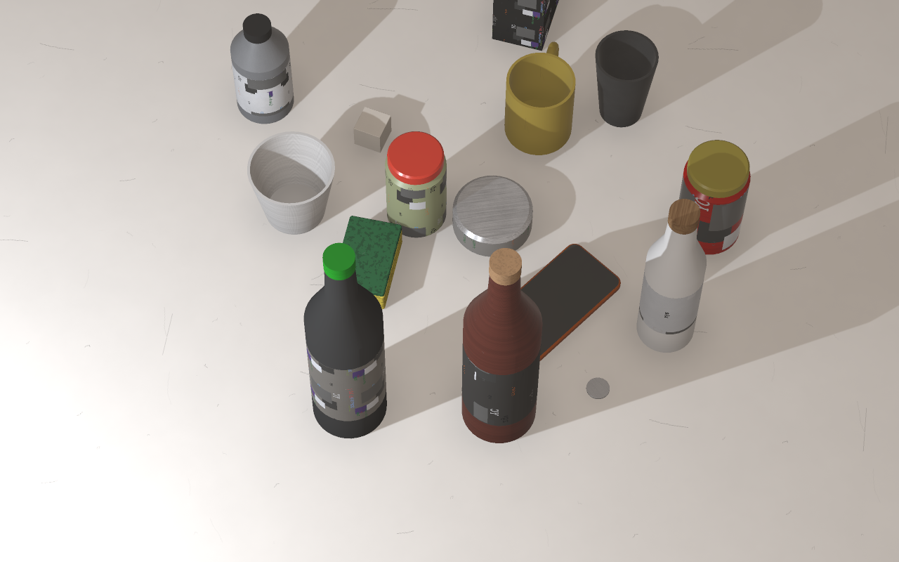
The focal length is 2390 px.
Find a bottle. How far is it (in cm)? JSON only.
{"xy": [673, 282], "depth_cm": 235.5}
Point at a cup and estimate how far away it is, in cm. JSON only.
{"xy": [292, 180], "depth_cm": 256.9}
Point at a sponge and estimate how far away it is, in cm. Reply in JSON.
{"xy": [374, 253], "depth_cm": 249.7}
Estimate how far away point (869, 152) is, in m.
2.602
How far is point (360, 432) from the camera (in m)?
2.420
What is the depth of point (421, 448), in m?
2.423
